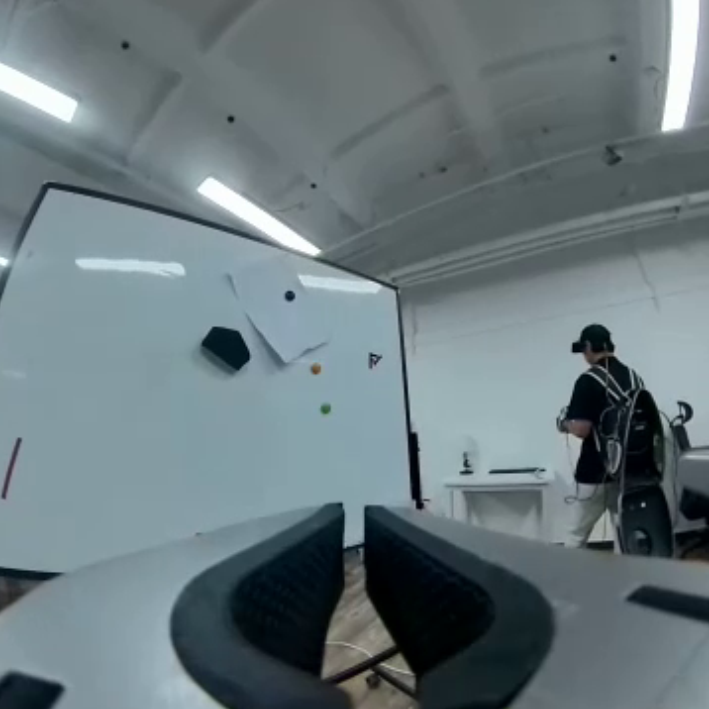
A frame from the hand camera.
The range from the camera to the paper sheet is 33.5 in.
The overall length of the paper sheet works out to 11.5 in.
